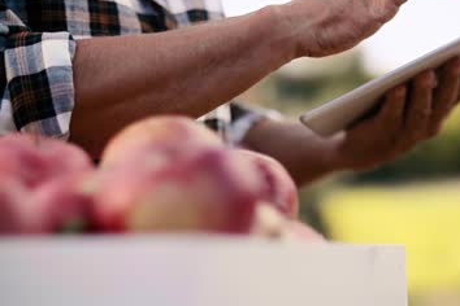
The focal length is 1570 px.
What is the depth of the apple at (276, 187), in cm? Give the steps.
Endpoints: (251, 150), (297, 218)
Real size ≈ 4.3 cm
Apparent size = √((297 - 251)² + (218 - 150)²) = 82 px
Depth = focal length × real size / apparent size = 1570 × 4.3 / 82 = 82.3 cm
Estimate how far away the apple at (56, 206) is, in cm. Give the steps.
Endpoints: (23, 203), (90, 203)
Real size ≈ 2.8 cm
Apparent size = 90 - 23 = 67 px
Depth = focal length × real size / apparent size = 1570 × 2.8 / 67 = 65.6 cm
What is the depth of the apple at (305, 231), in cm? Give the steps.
Endpoints: (281, 235), (325, 239)
Real size ≈ 2.3 cm
Apparent size = √((325 - 281)² + (239 - 235)²) = 44 px
Depth = focal length × real size / apparent size = 1570 × 2.3 / 44 = 82.1 cm
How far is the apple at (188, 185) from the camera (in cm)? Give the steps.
Endpoints: (98, 188), (263, 191)
Real size ≈ 6.8 cm
Apparent size = √((263 - 98)² + (191 - 188)²) = 165 px
Depth = focal length × real size / apparent size = 1570 × 6.8 / 165 = 64.7 cm
